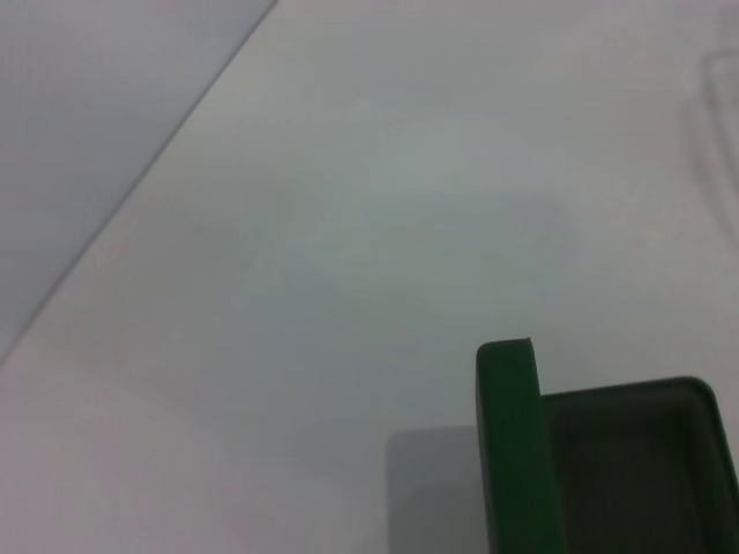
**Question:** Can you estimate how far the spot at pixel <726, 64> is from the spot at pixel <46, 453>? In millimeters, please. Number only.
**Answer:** 377

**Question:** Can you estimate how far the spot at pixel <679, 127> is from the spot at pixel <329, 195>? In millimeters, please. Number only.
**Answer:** 174

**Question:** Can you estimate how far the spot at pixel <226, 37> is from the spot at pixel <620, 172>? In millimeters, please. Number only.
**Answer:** 224

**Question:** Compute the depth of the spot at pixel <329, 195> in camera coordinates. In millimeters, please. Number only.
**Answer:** 356

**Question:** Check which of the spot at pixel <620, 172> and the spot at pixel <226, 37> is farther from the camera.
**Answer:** spot at pixel <226, 37>

